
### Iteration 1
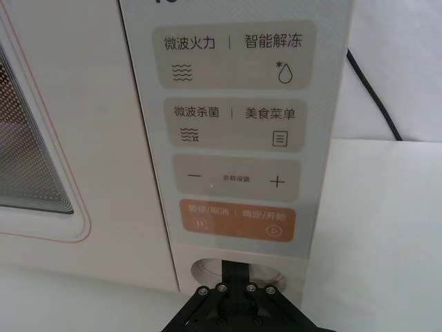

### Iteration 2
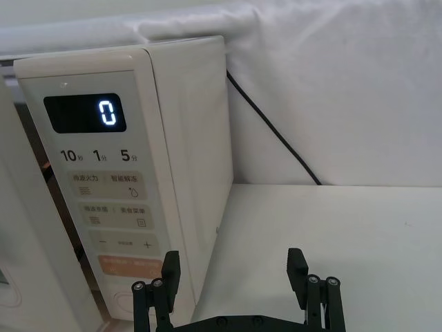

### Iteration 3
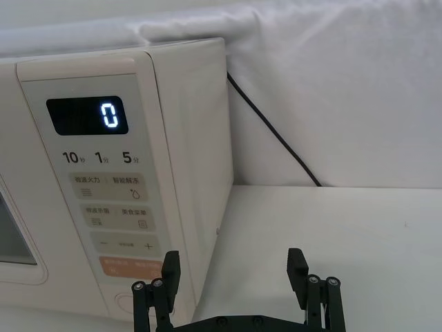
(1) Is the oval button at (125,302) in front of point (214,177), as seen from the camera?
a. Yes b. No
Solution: a. Yes
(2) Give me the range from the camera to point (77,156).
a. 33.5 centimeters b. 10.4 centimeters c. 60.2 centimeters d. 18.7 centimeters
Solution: d. 18.7 centimeters
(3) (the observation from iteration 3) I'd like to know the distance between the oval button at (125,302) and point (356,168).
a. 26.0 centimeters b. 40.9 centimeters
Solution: b. 40.9 centimeters
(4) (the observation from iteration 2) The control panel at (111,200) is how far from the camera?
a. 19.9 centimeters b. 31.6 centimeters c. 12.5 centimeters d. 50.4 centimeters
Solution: a. 19.9 centimeters
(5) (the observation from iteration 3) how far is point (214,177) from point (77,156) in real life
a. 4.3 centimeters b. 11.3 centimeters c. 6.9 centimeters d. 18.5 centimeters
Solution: d. 18.5 centimeters
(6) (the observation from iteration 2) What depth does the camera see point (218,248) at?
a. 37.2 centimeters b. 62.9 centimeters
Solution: a. 37.2 centimeters
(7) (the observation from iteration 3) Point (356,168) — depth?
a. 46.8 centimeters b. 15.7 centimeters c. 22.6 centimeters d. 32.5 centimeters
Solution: a. 46.8 centimeters
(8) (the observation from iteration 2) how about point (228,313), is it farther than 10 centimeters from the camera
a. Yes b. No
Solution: a. Yes
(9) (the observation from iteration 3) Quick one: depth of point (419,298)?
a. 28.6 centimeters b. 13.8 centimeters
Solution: a. 28.6 centimeters
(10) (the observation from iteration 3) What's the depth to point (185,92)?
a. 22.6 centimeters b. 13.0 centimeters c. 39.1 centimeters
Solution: a. 22.6 centimeters
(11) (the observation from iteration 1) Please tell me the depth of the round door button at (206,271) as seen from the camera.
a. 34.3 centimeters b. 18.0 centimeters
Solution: b. 18.0 centimeters
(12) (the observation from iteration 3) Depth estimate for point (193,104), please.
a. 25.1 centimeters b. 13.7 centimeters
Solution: a. 25.1 centimeters
